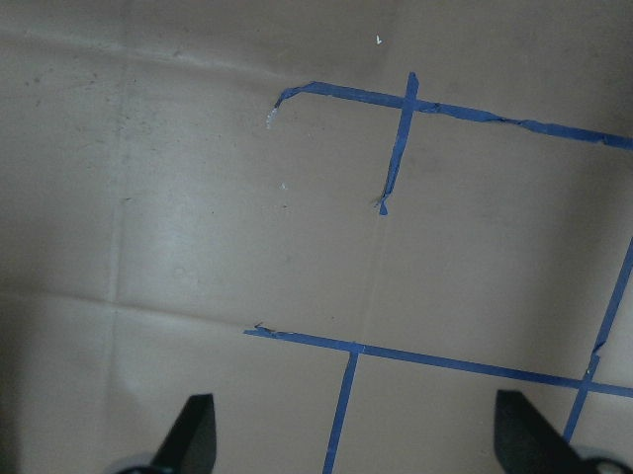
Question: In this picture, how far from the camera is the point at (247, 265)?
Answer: 44.6 centimeters, roughly.

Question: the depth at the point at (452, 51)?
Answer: It's about 39.7 centimeters away.

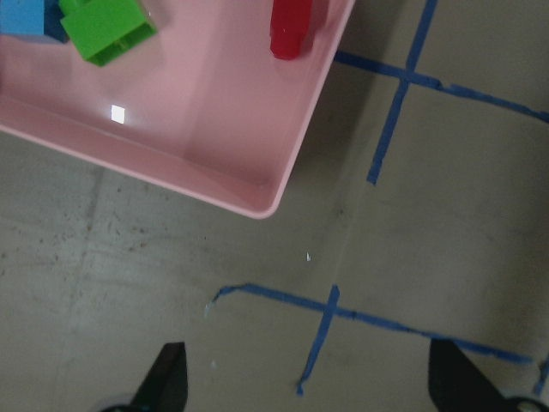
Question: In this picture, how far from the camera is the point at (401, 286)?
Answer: 42.6 centimeters, roughly.

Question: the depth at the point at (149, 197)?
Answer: It's about 40.6 centimeters away.

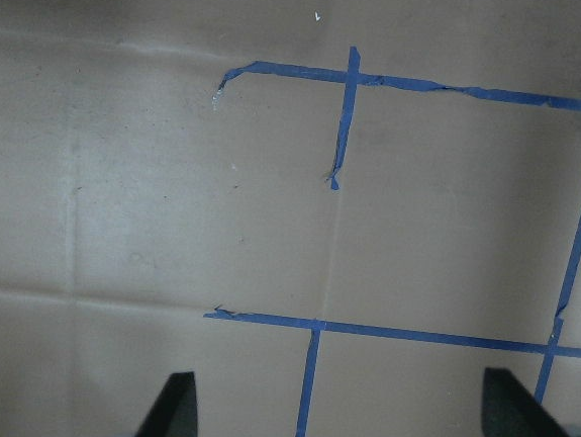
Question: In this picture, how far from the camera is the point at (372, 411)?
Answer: 49.7 centimeters, roughly.

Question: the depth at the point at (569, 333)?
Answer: It's about 46.9 centimeters away.

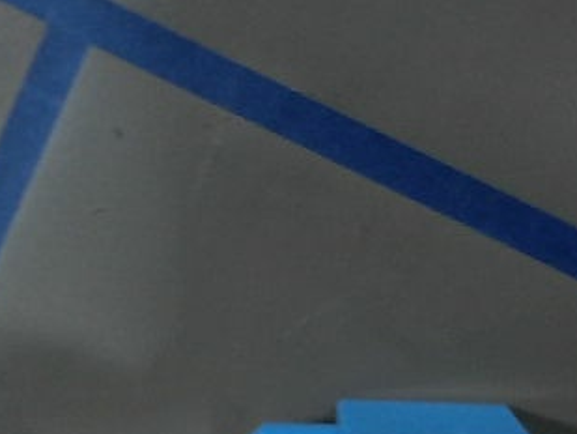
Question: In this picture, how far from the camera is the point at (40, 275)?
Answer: 18.2 centimeters, roughly.

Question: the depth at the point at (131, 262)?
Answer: It's about 18.2 centimeters away.

